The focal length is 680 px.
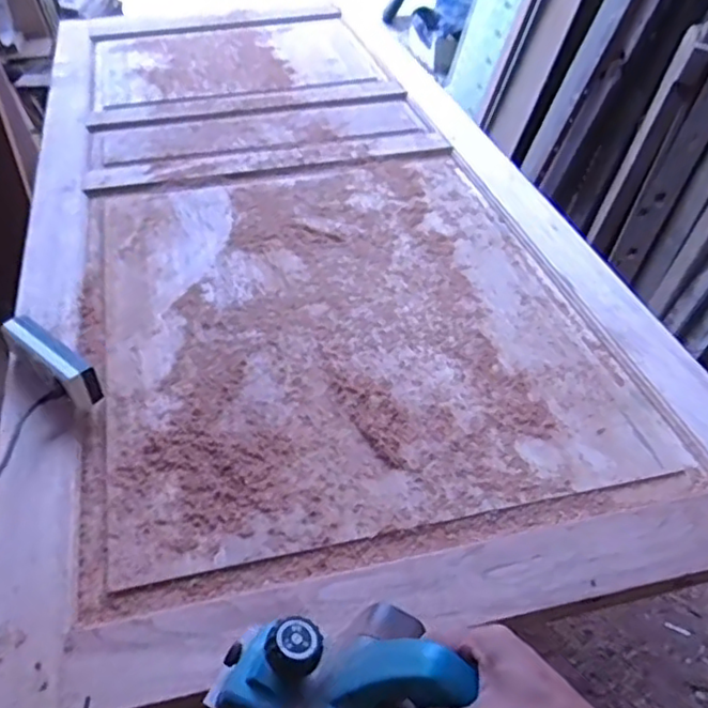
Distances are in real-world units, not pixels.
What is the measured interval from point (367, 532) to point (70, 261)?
0.75 meters

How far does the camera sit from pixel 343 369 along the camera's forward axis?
3.297 ft

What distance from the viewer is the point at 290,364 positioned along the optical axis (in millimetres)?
1011

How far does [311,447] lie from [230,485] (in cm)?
11.8

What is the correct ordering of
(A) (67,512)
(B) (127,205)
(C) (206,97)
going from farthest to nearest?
(C) (206,97) → (B) (127,205) → (A) (67,512)

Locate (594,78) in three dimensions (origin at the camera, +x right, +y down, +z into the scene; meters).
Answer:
(0.743, -0.851, 2.190)

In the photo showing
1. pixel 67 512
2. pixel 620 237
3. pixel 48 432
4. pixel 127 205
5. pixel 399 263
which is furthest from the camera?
pixel 620 237

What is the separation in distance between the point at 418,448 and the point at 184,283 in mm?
517

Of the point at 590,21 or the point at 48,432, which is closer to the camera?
the point at 48,432

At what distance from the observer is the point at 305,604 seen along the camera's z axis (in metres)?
0.71

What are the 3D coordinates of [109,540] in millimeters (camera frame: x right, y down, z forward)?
(-286, 219, 780)

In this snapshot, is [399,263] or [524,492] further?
[399,263]

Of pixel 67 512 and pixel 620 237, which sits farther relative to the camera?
pixel 620 237

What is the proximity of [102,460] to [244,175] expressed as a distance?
768 mm

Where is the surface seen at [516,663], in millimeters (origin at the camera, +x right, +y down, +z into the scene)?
(103, 199, 430)

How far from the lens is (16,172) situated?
2.23 metres

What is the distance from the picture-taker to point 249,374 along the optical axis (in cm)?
99.3

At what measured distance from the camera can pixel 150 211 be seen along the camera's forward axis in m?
1.34

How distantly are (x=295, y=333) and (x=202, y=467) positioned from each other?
29.2cm

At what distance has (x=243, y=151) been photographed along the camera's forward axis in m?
1.53

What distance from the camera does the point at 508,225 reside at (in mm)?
1319

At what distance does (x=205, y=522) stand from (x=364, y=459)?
0.21 meters

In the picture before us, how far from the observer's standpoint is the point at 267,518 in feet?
2.64
